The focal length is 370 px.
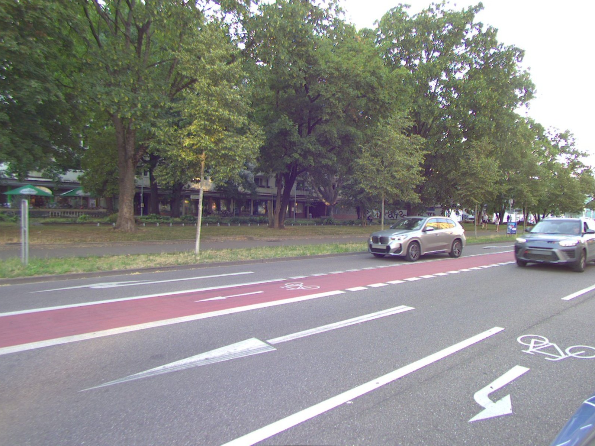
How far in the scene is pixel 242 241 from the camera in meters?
17.9

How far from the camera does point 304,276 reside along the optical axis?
9.27 meters

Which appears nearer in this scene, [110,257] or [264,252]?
[110,257]

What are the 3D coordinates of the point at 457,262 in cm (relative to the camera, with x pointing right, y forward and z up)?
(534, 1226, -128)

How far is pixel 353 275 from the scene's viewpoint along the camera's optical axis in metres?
9.41

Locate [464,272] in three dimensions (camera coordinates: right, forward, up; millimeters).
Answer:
(4636, 10258, -1314)

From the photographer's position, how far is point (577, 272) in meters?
10.4

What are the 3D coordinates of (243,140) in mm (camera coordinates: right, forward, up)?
(-1723, 11693, 2515)

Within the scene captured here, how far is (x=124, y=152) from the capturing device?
1815cm

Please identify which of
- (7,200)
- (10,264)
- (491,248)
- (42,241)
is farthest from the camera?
(7,200)

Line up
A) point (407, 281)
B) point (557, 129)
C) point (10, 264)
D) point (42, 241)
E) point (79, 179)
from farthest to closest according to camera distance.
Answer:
point (557, 129) > point (79, 179) > point (42, 241) > point (10, 264) > point (407, 281)

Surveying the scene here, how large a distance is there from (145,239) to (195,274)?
7061mm

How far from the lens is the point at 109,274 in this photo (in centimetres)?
945

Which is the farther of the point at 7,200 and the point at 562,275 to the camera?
the point at 7,200

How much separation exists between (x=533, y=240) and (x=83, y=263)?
13.1m

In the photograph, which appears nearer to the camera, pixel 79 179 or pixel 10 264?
pixel 10 264

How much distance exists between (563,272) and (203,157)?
37.1 feet

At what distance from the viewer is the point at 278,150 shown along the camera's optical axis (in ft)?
59.8

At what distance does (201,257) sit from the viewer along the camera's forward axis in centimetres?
1188

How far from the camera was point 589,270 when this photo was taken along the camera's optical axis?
10804 millimetres

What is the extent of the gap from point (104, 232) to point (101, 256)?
5.48 metres

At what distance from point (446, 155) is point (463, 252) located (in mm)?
13548

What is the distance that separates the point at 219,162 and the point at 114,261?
419cm
